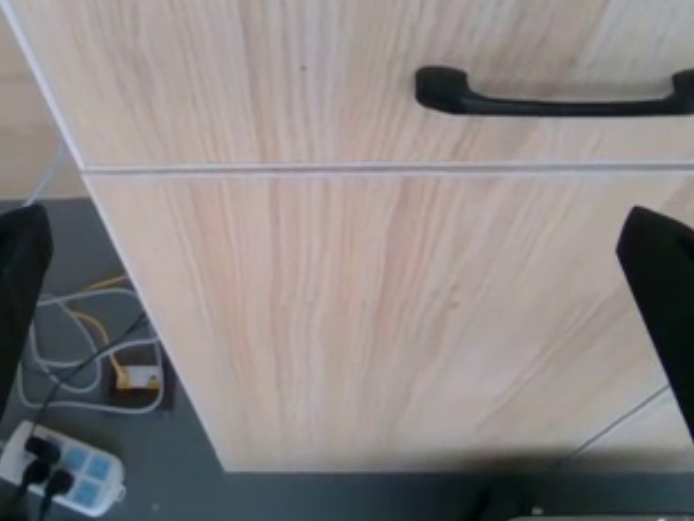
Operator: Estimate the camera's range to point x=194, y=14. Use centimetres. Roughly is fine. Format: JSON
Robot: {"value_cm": 27}
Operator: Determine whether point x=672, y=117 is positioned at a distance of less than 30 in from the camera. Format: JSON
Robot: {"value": true}
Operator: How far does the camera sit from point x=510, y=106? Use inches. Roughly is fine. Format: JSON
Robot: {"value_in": 12}
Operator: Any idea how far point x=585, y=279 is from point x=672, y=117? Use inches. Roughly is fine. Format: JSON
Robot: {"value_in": 7}
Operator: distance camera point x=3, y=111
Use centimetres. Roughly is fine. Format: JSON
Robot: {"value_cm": 98}
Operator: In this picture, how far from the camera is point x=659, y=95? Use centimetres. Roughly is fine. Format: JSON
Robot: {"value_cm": 33}
